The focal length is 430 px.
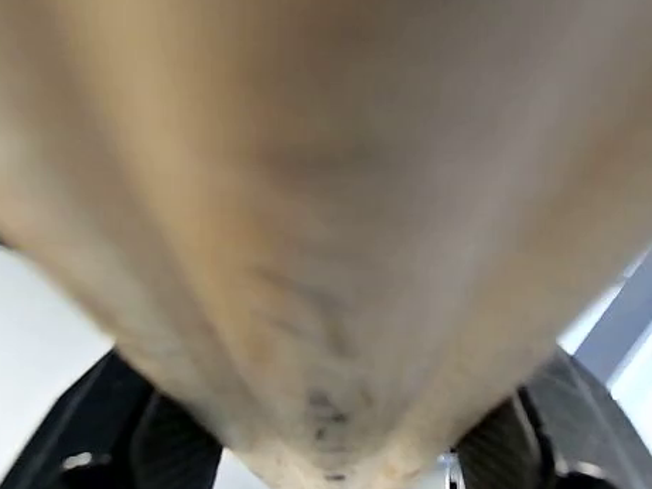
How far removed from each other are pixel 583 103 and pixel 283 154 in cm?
3.0

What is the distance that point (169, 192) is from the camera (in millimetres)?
46

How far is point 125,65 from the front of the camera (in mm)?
41

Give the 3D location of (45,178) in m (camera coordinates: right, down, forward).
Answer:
(-0.028, -0.007, 0.045)

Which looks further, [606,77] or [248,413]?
[248,413]

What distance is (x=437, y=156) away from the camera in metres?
0.041

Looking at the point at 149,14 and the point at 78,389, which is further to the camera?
the point at 78,389

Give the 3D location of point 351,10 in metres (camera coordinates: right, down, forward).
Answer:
(0.002, -0.021, 0.039)

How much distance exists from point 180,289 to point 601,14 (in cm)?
5.2

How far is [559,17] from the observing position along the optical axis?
3.8cm

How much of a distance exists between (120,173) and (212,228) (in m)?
0.010

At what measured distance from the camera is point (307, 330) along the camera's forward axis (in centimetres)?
5.3

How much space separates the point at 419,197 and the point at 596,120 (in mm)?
19

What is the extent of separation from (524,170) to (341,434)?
4.7 cm

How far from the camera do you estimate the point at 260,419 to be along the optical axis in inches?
2.57

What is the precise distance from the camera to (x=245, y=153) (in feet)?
0.141

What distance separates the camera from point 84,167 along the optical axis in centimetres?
4.5

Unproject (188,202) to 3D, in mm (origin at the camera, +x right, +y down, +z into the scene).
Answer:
(-14, -4, 46)

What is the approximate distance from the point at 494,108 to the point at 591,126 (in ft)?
0.035

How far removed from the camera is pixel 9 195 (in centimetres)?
4.6
